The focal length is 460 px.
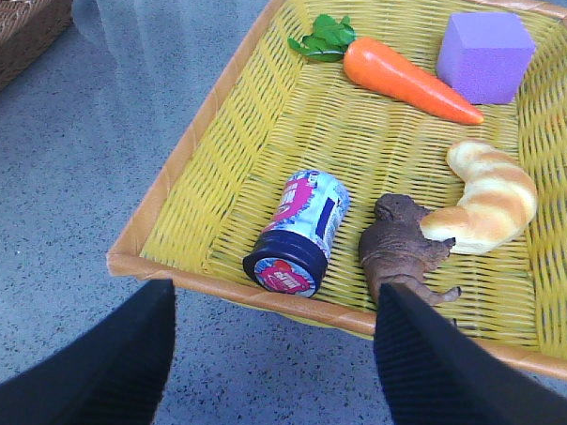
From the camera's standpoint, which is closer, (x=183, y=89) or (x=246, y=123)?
(x=246, y=123)

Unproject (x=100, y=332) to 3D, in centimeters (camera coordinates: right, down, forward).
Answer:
(-3.3, 2.2, 8.5)

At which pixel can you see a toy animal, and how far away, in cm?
[403, 247], 30.1 cm

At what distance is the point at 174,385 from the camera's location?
0.281 meters

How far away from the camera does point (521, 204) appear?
12.54 inches

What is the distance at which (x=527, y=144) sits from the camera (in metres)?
0.399

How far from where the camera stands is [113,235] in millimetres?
350

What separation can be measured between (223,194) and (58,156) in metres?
0.164

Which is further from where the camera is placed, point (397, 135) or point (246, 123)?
point (397, 135)

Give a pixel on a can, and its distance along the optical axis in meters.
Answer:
[303, 226], 0.283 meters

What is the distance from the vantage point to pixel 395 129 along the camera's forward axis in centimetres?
42.0

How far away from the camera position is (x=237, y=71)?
363mm

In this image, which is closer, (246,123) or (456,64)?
(246,123)

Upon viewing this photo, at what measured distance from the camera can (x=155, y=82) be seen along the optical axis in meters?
0.465

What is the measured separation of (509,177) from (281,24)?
24.7 centimetres

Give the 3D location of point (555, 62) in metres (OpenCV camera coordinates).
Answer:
(0.248, -0.137, 0.427)

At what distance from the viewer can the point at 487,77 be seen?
1.370ft

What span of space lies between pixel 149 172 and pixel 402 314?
0.328 m

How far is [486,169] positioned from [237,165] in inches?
7.24
